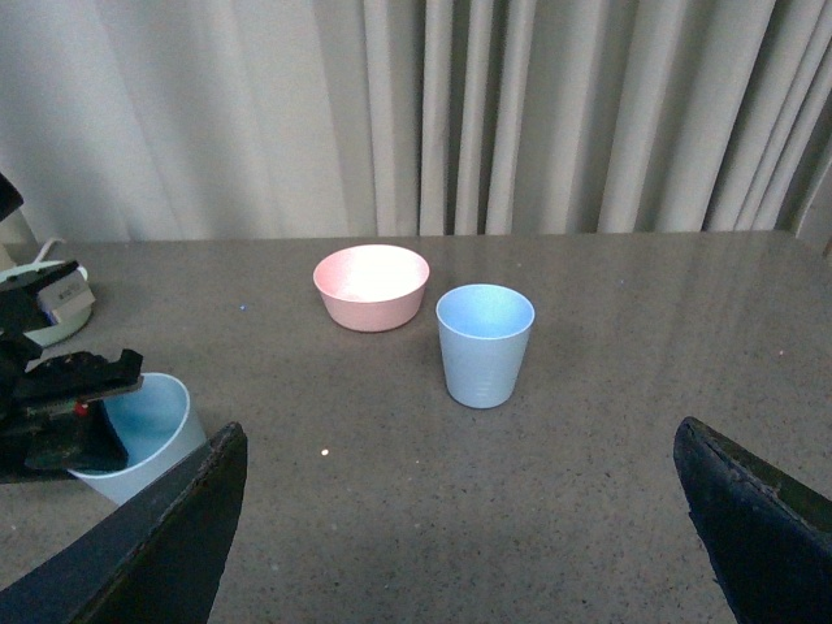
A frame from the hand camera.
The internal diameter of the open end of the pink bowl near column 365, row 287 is 5 inches.
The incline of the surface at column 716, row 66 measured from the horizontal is 86°.
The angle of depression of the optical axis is 33°.
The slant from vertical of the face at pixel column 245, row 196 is 4°.
